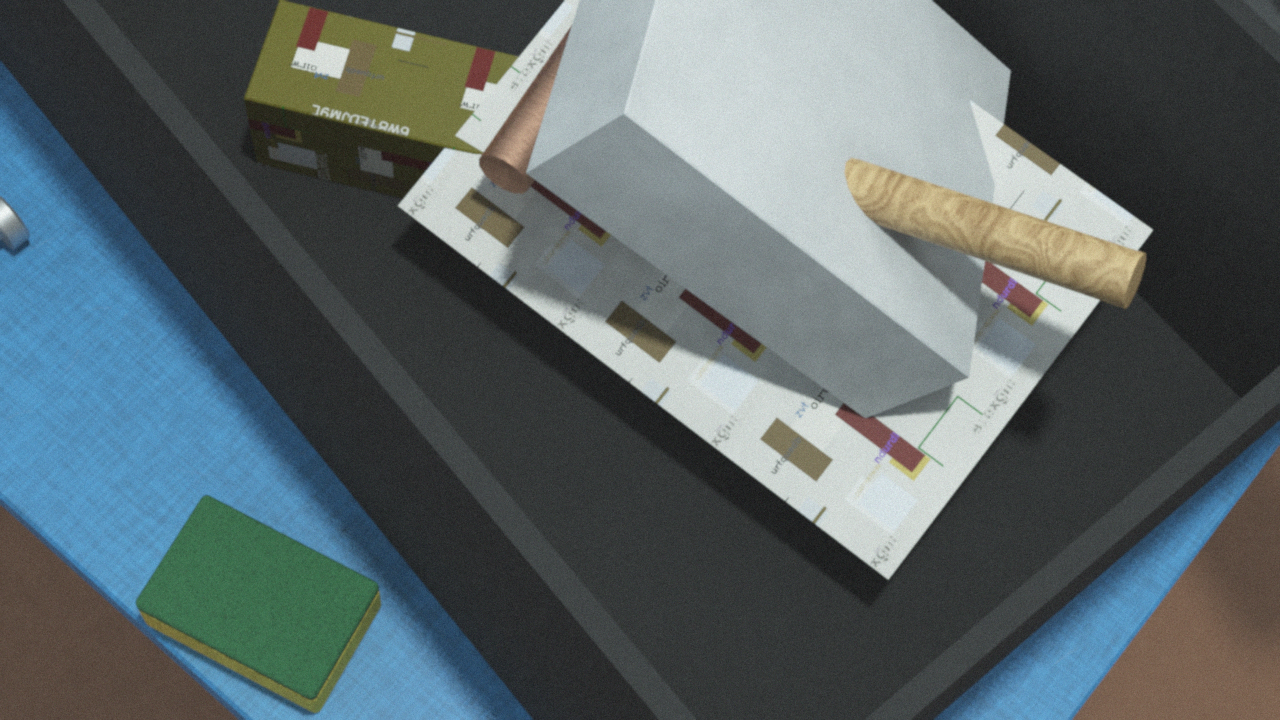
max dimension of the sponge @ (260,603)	99 millimeters.
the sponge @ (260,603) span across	65 millimeters.
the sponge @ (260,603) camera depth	900 millimeters.
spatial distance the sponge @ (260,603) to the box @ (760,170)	305 millimeters.
